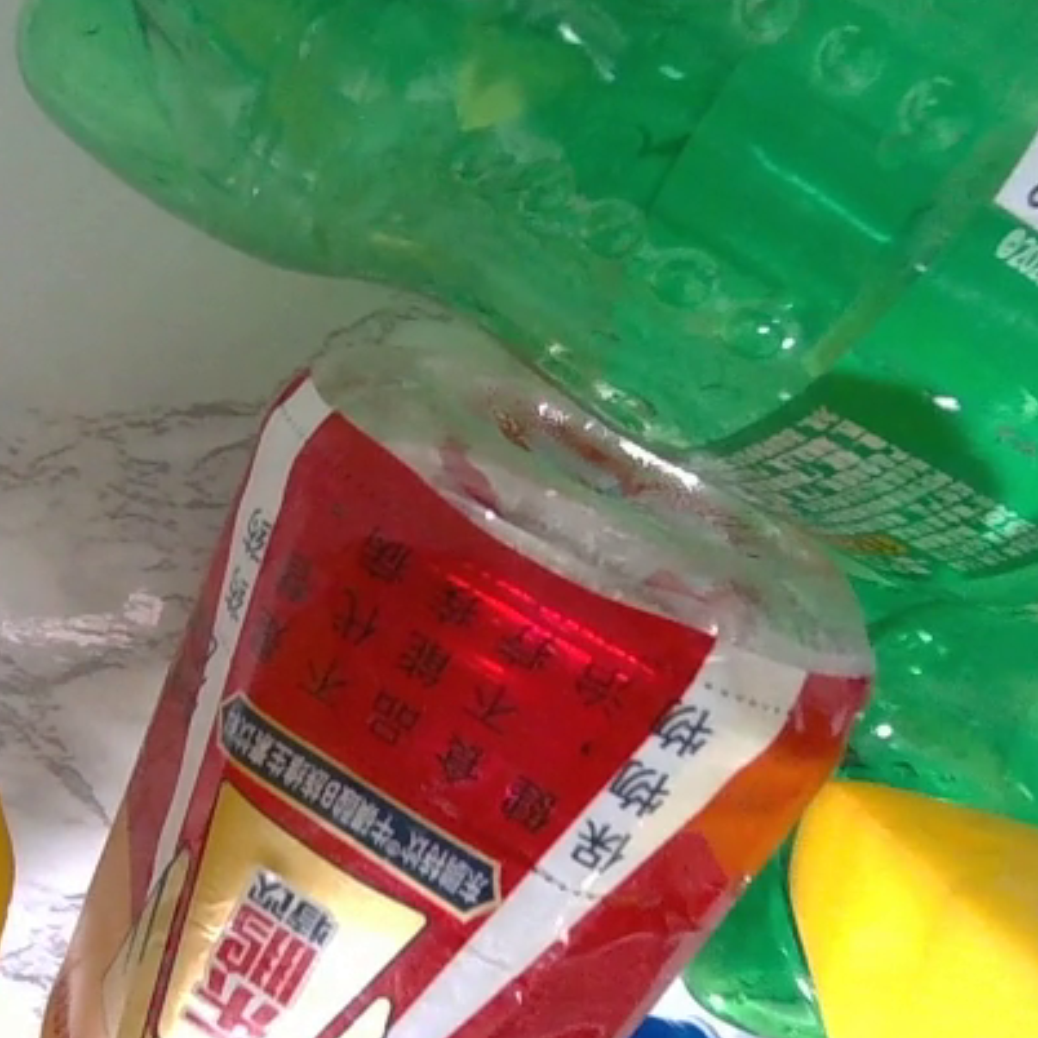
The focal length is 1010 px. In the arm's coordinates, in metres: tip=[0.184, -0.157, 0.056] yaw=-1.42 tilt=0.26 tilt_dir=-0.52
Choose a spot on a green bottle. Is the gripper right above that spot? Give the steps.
Green bottle: pixel (835, 189)
Where the gripper would land: (401, 829)
Offset right in the image: about 0.031 m
Offset up in the image: about 0.057 m
Image right, in the arm's axes = (cos(yaw), sin(yaw)) = (cos(-1.42), sin(-1.42)) = (0.150, -0.989)
Image up, in the arm's axes = (-sin(yaw), cos(yaw)) = (0.989, 0.150)
Move = offset right * image right + offset up * image up = 0.031 * (0.150, -0.989) + 0.057 * (0.989, 0.150) = (0.061, -0.022) m
New position = tip + move = (0.184, -0.157) + (0.061, -0.022) = (0.245, -0.179) m
Length of the move = sqrt(0.061^2 + (-0.022)^2) = 0.065 m
Lined up (within 0.02 m)? 0.065 >= 0.02, so no
